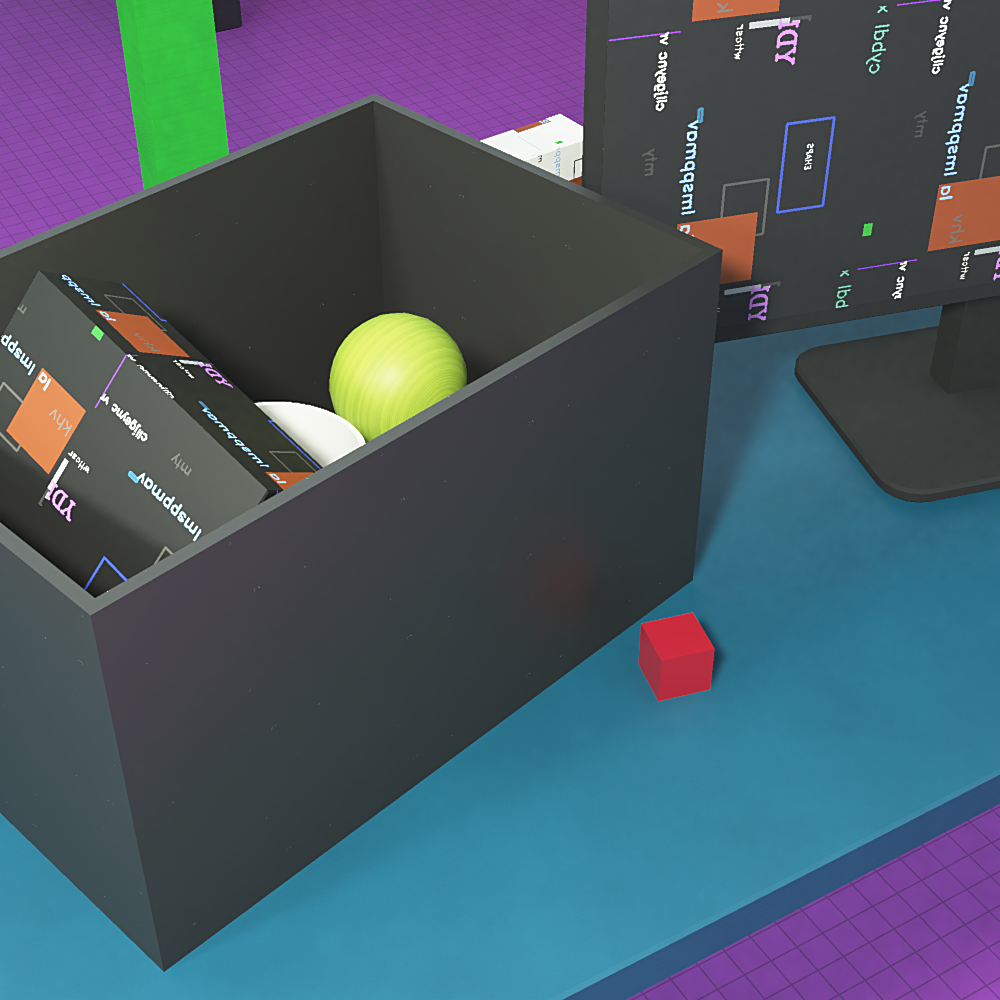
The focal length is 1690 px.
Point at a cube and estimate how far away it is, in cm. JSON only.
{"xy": [675, 656], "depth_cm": 89.1}
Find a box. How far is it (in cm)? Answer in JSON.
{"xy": [123, 434], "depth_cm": 73.3}
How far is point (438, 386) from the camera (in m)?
0.830
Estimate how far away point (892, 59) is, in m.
0.934
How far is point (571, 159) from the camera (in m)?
1.077
